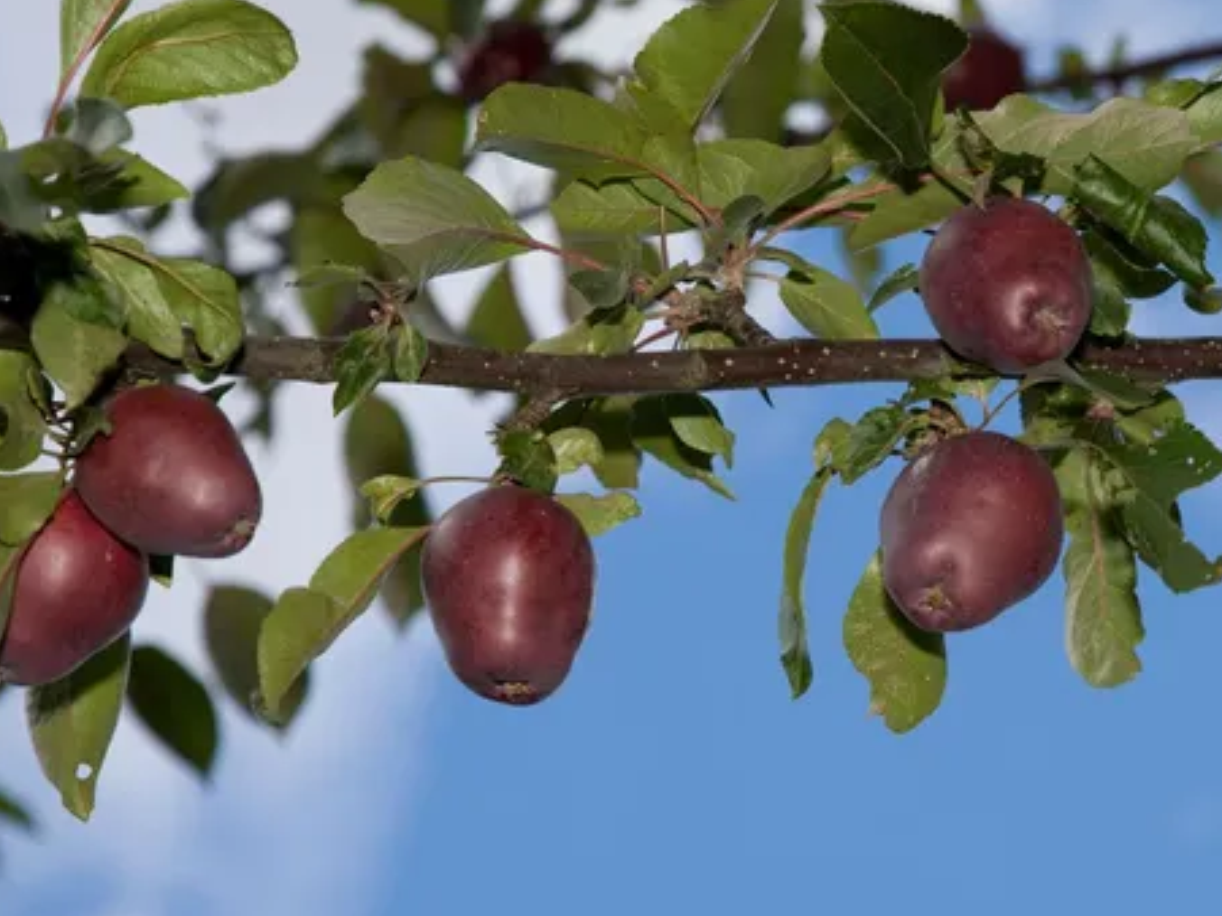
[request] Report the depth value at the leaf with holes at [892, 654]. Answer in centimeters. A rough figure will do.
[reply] about 85 cm
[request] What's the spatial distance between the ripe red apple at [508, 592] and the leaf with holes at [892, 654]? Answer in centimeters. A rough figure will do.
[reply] about 12 cm
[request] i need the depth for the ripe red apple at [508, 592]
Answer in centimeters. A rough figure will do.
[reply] about 78 cm
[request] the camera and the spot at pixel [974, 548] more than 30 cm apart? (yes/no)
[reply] yes
